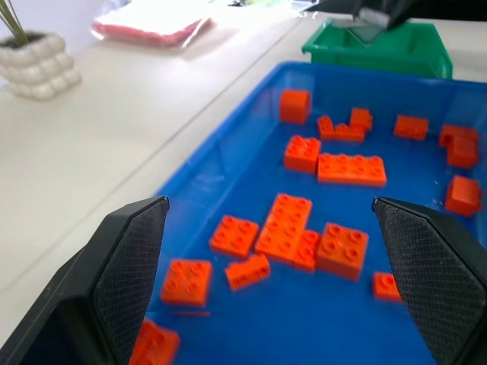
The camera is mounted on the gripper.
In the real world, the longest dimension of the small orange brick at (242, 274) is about 1.2 in.
